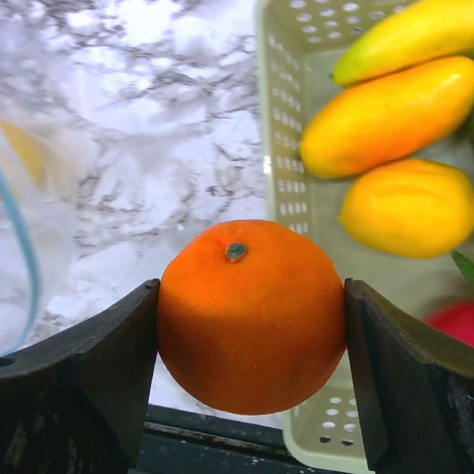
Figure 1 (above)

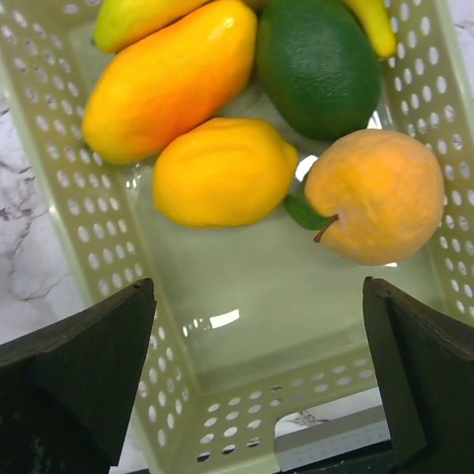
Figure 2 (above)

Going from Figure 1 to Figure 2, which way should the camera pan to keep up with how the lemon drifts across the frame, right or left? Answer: Left.
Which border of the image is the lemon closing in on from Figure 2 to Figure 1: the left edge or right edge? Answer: Right edge.
